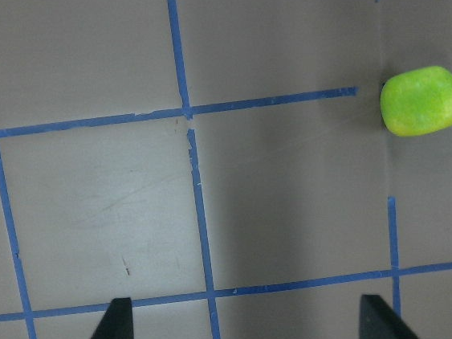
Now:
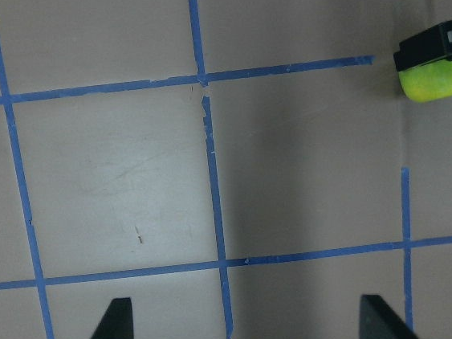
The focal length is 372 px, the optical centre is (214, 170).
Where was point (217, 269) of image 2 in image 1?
[205, 300]
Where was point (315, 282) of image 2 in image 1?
[304, 311]
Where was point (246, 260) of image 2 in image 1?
[234, 291]
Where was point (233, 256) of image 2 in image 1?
[221, 287]
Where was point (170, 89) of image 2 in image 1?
[155, 122]
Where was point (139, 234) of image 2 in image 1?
[126, 266]
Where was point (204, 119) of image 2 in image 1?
[189, 151]
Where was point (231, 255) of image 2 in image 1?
[219, 286]
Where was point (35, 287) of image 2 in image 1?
[23, 320]
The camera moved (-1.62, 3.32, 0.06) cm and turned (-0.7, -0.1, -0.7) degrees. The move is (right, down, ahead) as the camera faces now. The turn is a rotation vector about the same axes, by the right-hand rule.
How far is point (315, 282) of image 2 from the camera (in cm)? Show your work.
Match in image 1: (304, 311)
Lens distortion: small
With the camera's turn undone = (304, 311) rotated by (0.7, 0.1, 0.7) degrees = (303, 307)
Disparity in y = 307 - 282 = 25 px
Pixels from centre = 307 - 170 = 137 px
Depth = (focal length * move down - pixels from centre * move ahead) / disparity = (372 * 3.32 - 137 * 0.06) / 25 = (1235.04 - 8.22) / 25 = 1226.82 / 25 = 49.1 cm
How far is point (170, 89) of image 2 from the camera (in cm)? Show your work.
Match in image 1: (155, 122)
Lens distortion: small
With the camera's turn undone = (155, 122) rotated by (0.7, 0.1, 0.7) degrees = (156, 117)
Disparity in y = 117 - 89 = 28 px
Pixels from centre = 117 - 170 = -53 px
Depth = (focal length * move down - pixels from centre * move ahead) / disparity = (372 * 3.32 - (-53) * 0.06) / 28 = (1235.04 - (-3.18)) / 28 = 1238.22 / 28 = 44.2 cm
